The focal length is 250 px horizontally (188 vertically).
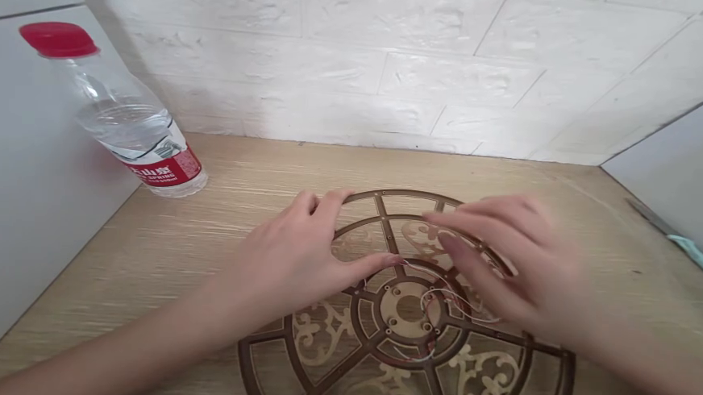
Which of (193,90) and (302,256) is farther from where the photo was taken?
(193,90)

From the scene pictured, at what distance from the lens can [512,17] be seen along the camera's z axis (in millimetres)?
234

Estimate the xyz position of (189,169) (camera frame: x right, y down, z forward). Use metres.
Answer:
(-0.184, -0.044, 0.285)

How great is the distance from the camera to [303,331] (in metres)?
0.213

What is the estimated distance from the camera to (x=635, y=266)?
31.7 cm

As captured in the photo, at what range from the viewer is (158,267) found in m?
0.268

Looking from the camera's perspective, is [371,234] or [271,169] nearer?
[371,234]

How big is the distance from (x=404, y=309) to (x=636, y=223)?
37.2cm

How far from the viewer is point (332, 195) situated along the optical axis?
220mm

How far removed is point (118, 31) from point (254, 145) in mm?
228

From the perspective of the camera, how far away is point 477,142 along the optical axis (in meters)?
0.419

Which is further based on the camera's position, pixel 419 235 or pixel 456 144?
pixel 456 144

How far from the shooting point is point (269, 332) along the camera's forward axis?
214 millimetres

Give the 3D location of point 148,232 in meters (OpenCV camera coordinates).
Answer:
(-0.223, 0.049, 0.289)

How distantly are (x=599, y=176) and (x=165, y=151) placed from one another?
2.105ft

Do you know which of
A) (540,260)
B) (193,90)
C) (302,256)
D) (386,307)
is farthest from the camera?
(193,90)

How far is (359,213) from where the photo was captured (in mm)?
321

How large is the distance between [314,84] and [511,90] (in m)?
0.267

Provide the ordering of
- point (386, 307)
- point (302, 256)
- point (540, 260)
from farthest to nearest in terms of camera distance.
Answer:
point (386, 307) > point (302, 256) > point (540, 260)

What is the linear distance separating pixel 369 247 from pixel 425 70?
11.24 inches

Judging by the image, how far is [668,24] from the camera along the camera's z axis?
0.239 meters

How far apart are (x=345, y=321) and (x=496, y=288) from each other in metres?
0.118

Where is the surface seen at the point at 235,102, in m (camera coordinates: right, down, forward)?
(-0.172, -0.186, 0.352)
